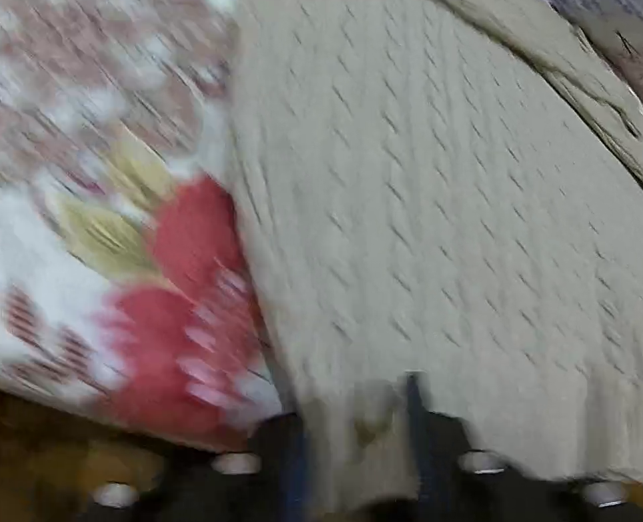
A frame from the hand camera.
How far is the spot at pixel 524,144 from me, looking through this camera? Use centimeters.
18.9cm

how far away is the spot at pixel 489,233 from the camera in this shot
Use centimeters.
15.7cm

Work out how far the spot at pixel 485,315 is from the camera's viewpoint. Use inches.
5.7in

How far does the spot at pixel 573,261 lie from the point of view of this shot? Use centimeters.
17.9cm

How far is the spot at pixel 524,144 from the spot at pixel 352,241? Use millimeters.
126mm

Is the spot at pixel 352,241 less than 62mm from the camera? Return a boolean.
false

